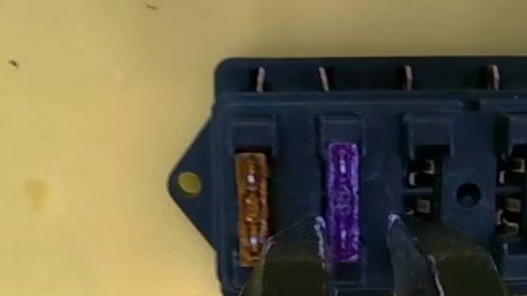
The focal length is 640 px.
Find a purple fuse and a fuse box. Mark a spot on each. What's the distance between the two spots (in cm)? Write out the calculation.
Purple fuse: pixel (344, 200), depth ≈ 11.6 cm
Fuse box: pixel (457, 176), depth ≈ 11.7 cm
Gap across the image ≈ 2.2 cm
Depth gap = 11.7 − 11.6 = 0.1 cm
Straight-line distance = √(gap across the image² + depth gap²) = √(2.2² + 0.1²) = 2.2 cm
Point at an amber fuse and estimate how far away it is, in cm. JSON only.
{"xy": [254, 200], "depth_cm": 11.4}
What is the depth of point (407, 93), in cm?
11.9
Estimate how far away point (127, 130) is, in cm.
13.6
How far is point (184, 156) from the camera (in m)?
0.135
